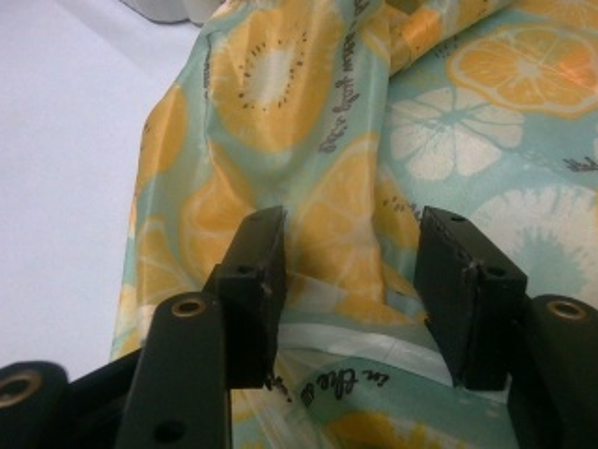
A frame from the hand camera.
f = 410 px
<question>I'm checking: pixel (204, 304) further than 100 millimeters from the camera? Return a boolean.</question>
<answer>false</answer>
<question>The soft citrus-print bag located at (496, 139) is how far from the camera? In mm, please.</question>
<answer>~113 millimeters</answer>
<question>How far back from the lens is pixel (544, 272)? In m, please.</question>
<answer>~0.096 meters</answer>
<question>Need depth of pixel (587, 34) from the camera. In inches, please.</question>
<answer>~5.5 inches</answer>
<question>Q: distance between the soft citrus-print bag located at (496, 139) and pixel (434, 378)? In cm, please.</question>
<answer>~7.1 centimeters</answer>
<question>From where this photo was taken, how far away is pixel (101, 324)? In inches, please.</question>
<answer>~4.7 inches</answer>
